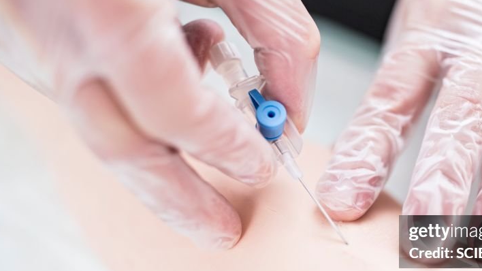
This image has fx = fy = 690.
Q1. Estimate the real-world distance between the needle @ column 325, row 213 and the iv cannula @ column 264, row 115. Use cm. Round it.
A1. 4

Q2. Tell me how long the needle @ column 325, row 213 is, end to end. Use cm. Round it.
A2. 3

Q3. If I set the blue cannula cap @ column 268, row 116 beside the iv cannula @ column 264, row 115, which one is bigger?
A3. iv cannula

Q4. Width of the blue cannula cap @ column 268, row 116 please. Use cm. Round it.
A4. 1

